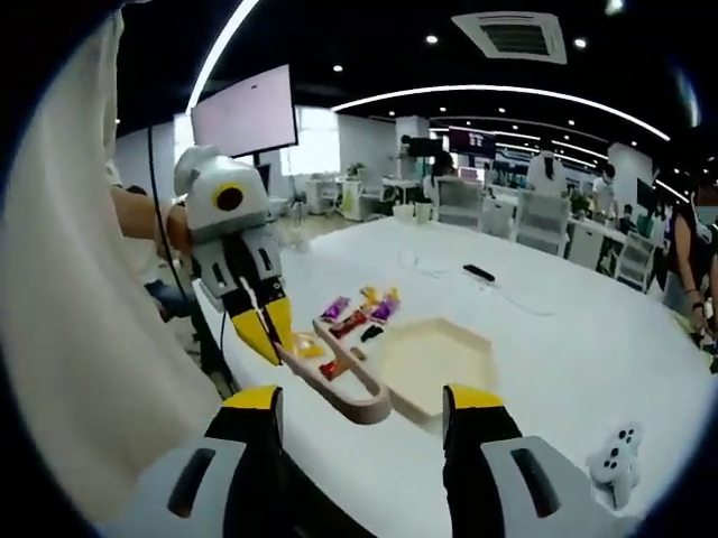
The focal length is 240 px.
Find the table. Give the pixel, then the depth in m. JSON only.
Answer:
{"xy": [561, 336], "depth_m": 0.398}

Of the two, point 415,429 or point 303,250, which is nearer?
point 415,429

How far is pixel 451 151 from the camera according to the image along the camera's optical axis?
2499 millimetres

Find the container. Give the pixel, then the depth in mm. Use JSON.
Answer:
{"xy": [432, 360], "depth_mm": 390}

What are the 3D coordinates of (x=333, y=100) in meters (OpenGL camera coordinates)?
(-0.670, 4.063, -4.282)

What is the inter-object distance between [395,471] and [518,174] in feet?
19.22

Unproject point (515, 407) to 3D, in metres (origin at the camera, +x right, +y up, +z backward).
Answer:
(0.242, -0.206, -0.279)

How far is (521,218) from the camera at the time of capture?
5.124 feet

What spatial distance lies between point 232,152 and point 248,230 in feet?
3.04

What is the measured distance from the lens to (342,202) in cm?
431.0

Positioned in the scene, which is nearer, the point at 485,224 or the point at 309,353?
the point at 309,353

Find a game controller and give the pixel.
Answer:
(614, 450)

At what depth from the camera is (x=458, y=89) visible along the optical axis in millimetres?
2862

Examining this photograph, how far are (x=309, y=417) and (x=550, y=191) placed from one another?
8.021ft

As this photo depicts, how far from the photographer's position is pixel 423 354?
1.325 ft

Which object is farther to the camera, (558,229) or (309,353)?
(558,229)

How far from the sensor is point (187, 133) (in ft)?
9.03

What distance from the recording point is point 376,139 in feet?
18.27

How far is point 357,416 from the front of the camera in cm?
8.5

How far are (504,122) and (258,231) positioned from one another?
6425 millimetres

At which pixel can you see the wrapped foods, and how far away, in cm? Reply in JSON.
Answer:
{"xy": [360, 317], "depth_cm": 50.0}
